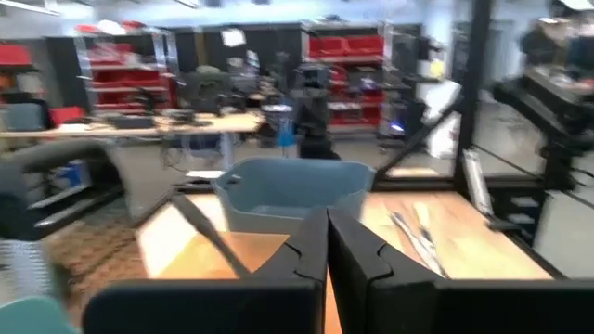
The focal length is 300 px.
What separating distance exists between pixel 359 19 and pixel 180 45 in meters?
2.768

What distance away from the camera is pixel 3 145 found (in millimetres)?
2133

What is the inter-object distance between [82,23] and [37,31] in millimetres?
614

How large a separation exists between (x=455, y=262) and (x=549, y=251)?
2086mm

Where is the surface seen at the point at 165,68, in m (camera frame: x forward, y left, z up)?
(4.678, 2.095, 1.597)

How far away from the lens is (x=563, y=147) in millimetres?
696

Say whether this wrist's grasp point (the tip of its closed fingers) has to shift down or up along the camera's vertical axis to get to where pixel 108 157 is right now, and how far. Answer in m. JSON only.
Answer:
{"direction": "up", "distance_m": 0.034}

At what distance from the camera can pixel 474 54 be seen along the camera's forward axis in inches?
26.42

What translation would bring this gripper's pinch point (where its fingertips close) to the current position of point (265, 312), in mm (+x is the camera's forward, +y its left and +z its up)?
(-73, 14, 2)

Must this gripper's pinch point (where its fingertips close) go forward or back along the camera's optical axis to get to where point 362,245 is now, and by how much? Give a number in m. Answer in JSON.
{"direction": "back", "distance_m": 0.036}

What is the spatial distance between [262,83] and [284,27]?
88.9 centimetres

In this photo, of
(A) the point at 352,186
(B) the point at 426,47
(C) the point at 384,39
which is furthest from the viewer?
(C) the point at 384,39

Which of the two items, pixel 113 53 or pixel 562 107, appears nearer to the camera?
pixel 562 107

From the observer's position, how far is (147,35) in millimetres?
4587

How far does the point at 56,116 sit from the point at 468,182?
2.727 m

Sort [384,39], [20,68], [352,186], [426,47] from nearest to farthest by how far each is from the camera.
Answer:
[352,186] < [20,68] < [426,47] < [384,39]

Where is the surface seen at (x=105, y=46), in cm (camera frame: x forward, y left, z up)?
(461.5, 301.3, 191.5)

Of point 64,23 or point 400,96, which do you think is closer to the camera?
point 400,96

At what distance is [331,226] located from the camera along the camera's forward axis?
0.286ft

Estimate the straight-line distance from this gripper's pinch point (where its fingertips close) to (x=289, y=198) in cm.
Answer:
57.1

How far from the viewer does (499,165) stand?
3265 mm

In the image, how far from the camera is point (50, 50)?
464.6 centimetres

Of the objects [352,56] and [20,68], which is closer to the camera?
[20,68]

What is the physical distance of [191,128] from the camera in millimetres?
2140

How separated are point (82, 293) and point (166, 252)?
24.0 cm

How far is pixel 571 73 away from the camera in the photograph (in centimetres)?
376.3

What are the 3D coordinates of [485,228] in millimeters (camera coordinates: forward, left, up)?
(588, -368, -116)
